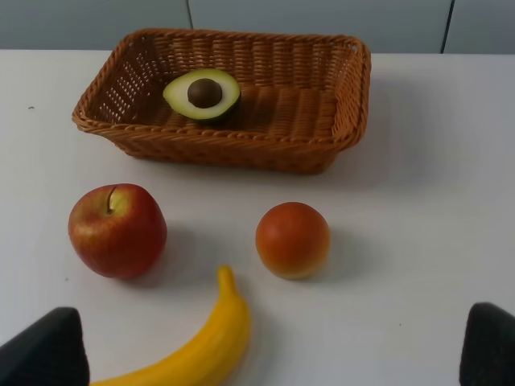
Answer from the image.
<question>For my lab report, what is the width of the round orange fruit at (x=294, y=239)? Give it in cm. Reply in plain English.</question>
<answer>In reality, the round orange fruit at (x=294, y=239) is 6.4 centimetres wide.</answer>
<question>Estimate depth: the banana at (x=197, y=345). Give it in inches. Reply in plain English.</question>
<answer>In this image, the depth of the banana at (x=197, y=345) is roughly 14.1 inches.</answer>
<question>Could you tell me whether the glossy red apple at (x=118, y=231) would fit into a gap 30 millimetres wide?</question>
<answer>no</answer>
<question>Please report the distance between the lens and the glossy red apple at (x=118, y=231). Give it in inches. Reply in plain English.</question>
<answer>In this image, the depth of the glossy red apple at (x=118, y=231) is roughly 15.5 inches.</answer>
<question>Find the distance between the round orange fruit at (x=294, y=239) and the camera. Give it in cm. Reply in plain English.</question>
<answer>The camera is separated from the round orange fruit at (x=294, y=239) by 40.3 centimetres.</answer>
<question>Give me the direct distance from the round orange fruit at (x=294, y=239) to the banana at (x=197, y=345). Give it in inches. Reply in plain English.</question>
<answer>Between the round orange fruit at (x=294, y=239) and the banana at (x=197, y=345), the distance is 4.4 inches.</answer>
